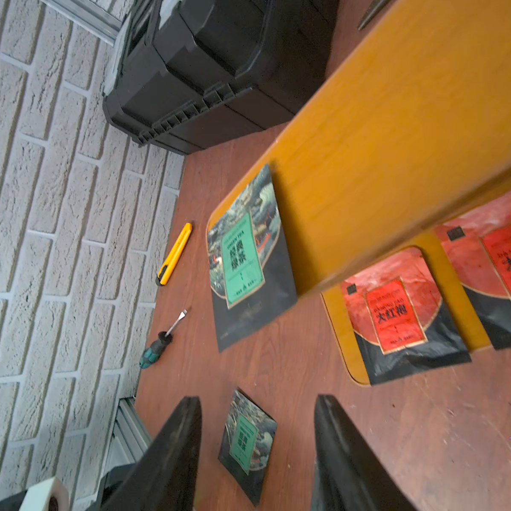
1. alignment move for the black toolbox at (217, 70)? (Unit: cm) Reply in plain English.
Adjust 4.7 centimetres to the left and 11.2 centimetres up.
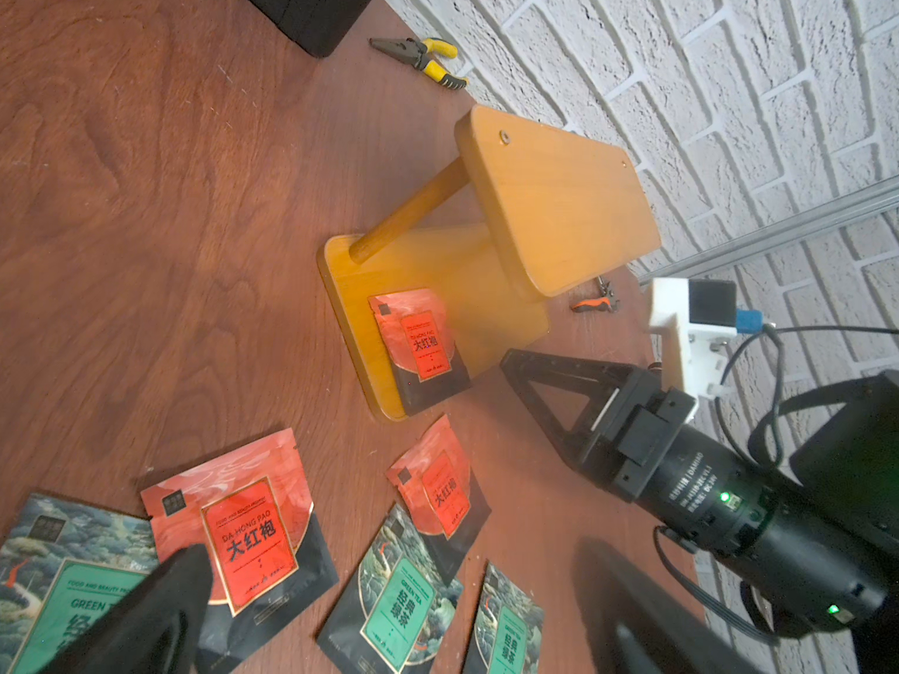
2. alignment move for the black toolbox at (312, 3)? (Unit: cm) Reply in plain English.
Adjust 6.5 centimetres to the left and 16.6 centimetres up.
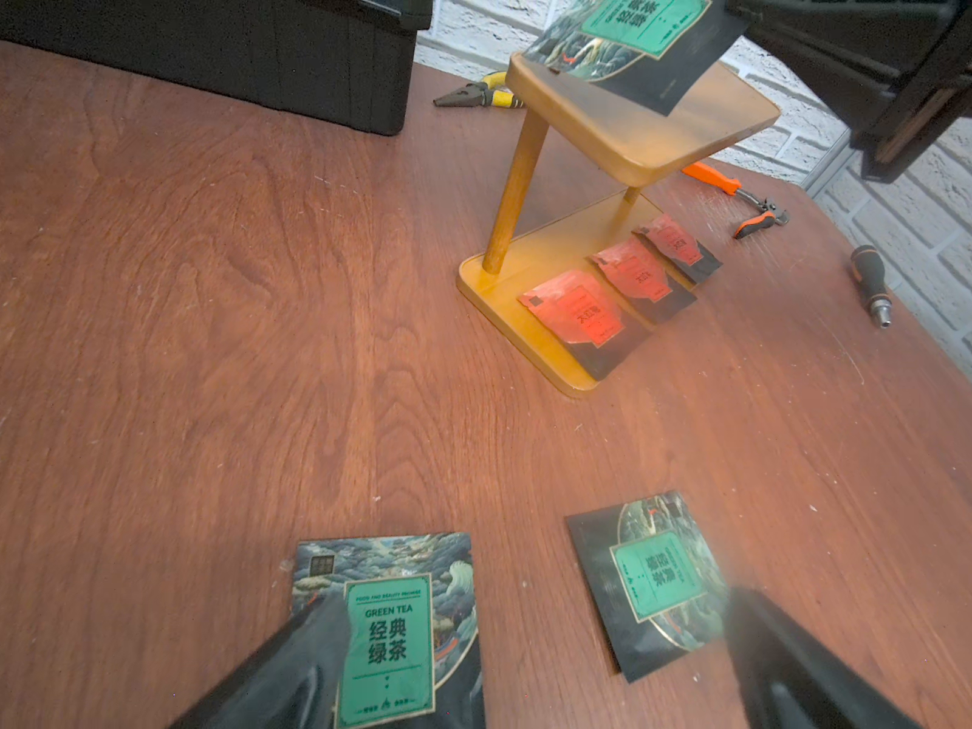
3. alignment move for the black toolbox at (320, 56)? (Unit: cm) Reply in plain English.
Adjust 17.7 centimetres to the left and 15.4 centimetres up.
